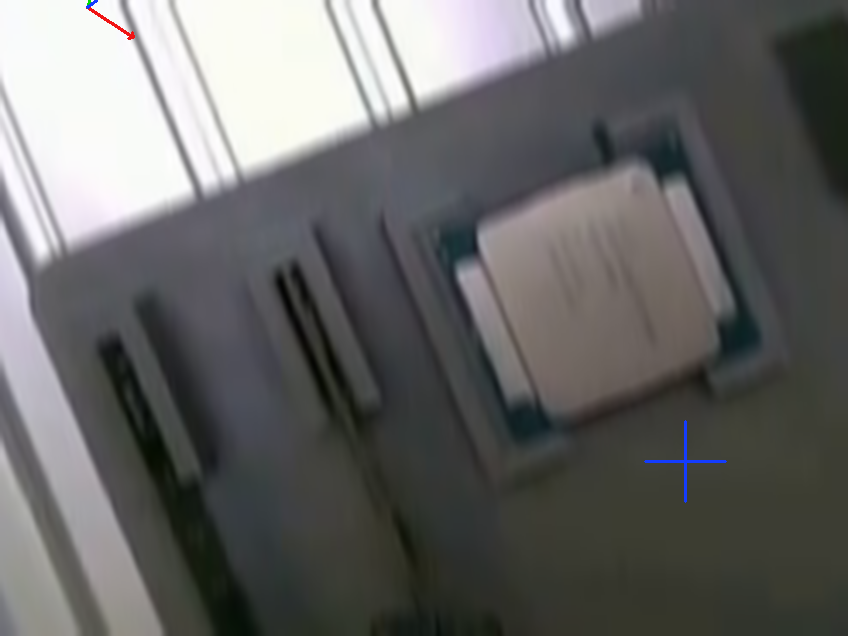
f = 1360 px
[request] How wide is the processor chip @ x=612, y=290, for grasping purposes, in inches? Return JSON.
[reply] {"estimate_in": 1.5}
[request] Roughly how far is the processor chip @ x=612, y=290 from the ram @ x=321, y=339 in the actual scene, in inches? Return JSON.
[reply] {"estimate_in": 2.3}
